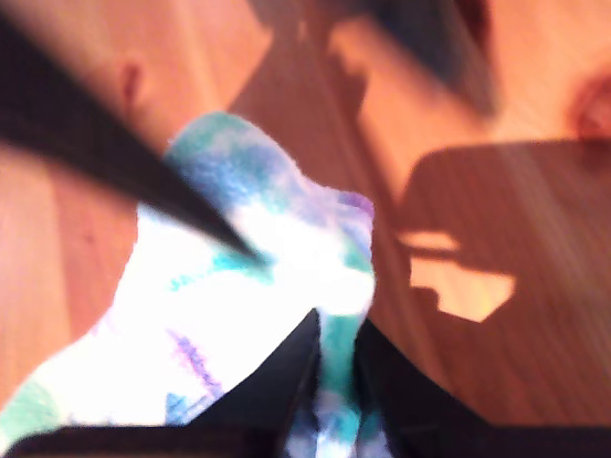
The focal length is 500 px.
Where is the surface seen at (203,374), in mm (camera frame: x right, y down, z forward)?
(-31, 44, 155)

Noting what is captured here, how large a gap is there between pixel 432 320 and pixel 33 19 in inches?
10.39

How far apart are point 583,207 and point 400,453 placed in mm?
93

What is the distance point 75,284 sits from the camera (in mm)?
219

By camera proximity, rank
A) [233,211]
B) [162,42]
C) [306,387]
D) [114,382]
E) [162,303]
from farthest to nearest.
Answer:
1. [162,42]
2. [114,382]
3. [162,303]
4. [233,211]
5. [306,387]

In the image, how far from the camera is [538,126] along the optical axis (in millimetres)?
142

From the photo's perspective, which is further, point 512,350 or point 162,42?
point 162,42

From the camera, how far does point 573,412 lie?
12.5cm

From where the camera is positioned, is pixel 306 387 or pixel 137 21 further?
pixel 137 21

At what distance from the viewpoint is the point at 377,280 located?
0.512 feet

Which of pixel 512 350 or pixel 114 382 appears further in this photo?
pixel 114 382

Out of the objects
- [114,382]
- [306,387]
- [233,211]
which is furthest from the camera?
[114,382]

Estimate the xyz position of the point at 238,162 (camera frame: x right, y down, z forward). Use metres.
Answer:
(-0.017, -0.017, 0.125)

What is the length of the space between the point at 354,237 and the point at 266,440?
67mm

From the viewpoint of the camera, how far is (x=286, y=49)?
0.191 metres

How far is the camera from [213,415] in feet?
0.271

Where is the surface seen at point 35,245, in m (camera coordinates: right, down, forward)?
(-0.123, 0.007, 0.236)

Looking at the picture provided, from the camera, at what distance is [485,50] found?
15.4cm

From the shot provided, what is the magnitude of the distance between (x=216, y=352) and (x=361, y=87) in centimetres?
9.9

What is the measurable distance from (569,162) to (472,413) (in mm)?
86

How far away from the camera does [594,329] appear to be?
0.127m

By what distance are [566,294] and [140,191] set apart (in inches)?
4.40

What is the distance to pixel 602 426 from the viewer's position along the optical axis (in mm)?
122
